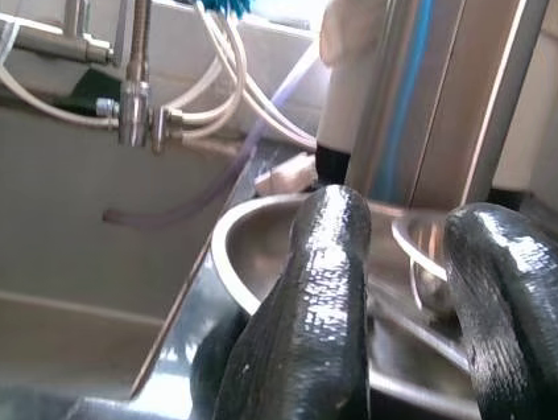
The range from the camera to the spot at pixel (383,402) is 168 mm.
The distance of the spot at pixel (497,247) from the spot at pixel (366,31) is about 415 mm.
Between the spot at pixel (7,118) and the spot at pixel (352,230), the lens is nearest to the spot at pixel (352,230).
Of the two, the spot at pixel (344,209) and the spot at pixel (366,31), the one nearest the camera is the spot at pixel (344,209).
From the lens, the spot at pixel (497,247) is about 75 mm away.
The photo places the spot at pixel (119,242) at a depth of 613 mm.
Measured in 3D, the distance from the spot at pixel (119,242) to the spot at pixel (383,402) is 494 mm.
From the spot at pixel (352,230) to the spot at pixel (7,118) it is 584 mm.
